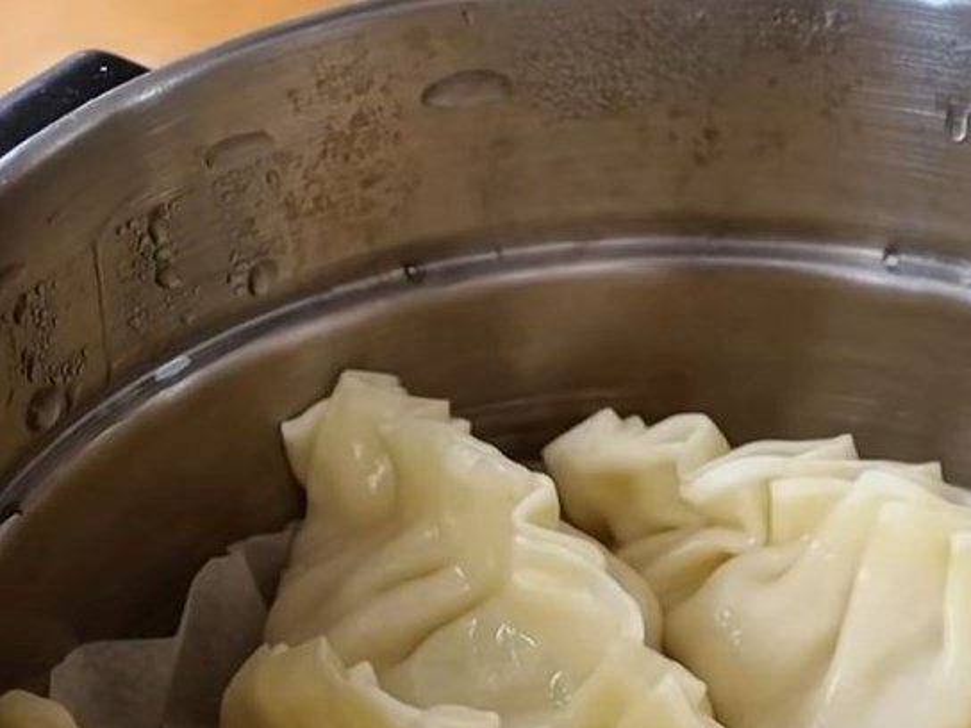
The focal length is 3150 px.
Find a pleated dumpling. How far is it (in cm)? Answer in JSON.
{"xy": [845, 603], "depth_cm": 46.3}
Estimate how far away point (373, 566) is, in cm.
46.0
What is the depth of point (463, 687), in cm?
45.6
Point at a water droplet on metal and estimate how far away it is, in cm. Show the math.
Location: (466, 90)
Edges: (422, 97), (511, 84)
Apparent size = sqrt((511 - 422)**2 + (97 - 84)**2) = 90 px
Real size ~ 1.3 cm
Distance = focal length * real size / apparent size = 3150 * 1.3 / 90 = 45.5 cm
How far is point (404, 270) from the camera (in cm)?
47.8
